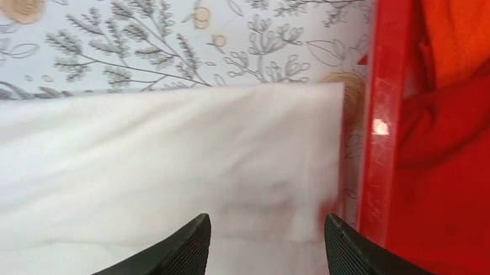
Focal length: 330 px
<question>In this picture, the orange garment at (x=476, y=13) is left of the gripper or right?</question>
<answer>Right, that's it.</answer>
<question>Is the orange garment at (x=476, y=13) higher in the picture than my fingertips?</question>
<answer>Yes.</answer>
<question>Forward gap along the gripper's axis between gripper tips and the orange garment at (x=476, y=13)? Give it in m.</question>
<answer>0.104 metres along the approach axis.</answer>
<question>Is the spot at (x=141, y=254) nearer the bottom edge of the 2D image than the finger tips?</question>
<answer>Yes.</answer>
